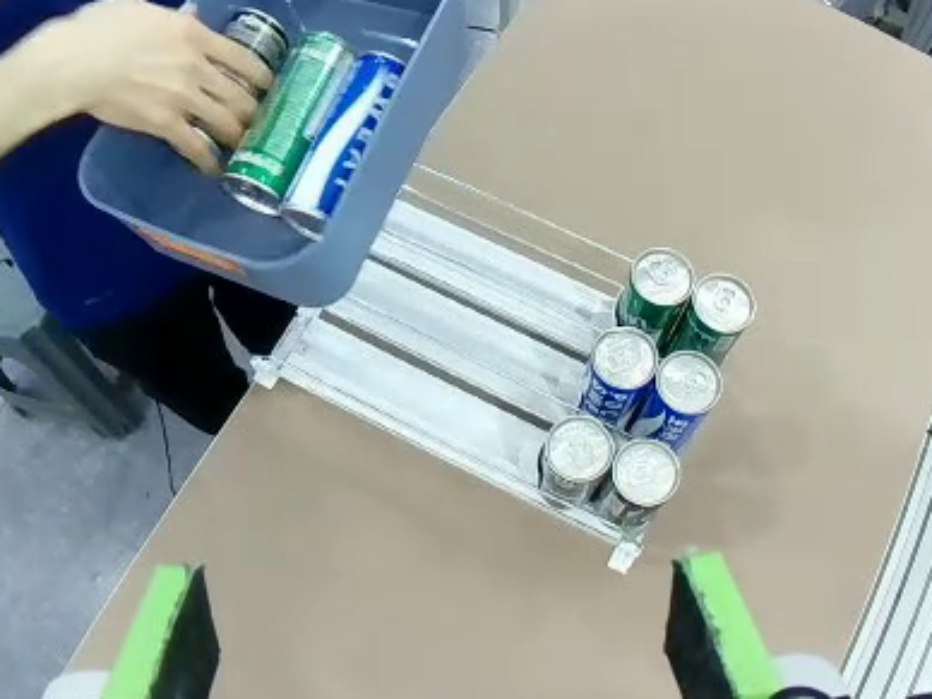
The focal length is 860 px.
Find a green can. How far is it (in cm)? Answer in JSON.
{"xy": [265, 162], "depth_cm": 56.6}
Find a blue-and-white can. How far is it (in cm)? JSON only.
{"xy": [330, 166], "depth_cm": 58.0}
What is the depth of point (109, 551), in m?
1.596
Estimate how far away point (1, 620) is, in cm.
152.1
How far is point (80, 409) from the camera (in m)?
1.585
